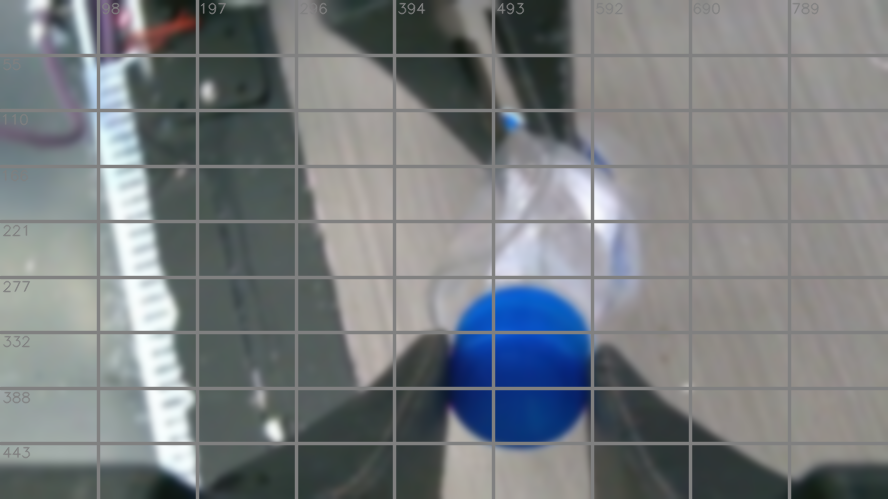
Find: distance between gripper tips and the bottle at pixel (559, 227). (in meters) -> approximately 0.051 metres
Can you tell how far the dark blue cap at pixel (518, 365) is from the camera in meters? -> approximately 0.138 metres
